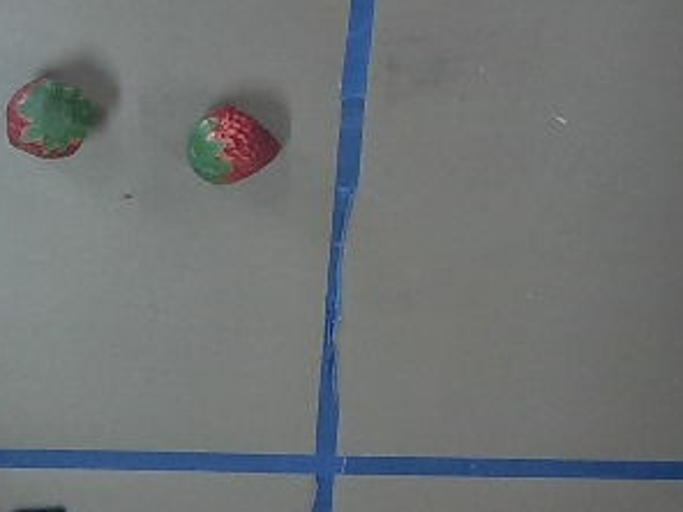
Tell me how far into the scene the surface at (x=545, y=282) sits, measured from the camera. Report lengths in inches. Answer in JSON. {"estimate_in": 18.7}
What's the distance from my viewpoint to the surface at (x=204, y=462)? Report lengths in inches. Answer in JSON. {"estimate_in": 19.6}
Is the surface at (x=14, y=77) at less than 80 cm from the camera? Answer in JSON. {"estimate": true}
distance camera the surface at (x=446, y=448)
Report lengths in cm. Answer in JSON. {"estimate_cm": 50.5}
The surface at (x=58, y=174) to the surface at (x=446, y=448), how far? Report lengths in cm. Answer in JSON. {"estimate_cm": 21.5}
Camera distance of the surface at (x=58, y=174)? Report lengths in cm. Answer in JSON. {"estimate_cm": 43.9}
